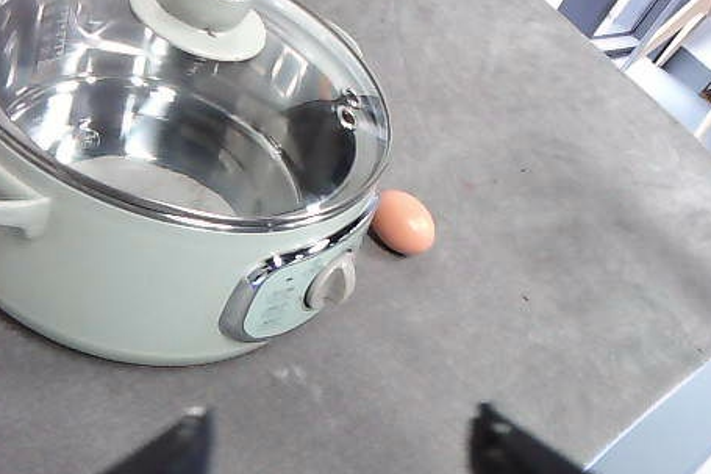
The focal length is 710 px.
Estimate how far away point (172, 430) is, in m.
0.119
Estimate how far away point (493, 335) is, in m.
0.545
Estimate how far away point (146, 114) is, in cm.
48.5
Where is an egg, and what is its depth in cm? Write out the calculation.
Position in the image: (405, 221)
Edges: (395, 254), (414, 198)
Span in pixels = sqrt((414 - 395)**2 + (254 - 198)**2) = 59 px
True span ~ 4.7 cm
Distance = focal length * true span / span in pixels = 710 * 4.7 / 59 = 56.6 cm
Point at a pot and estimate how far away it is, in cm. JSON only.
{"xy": [99, 263], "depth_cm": 33.5}
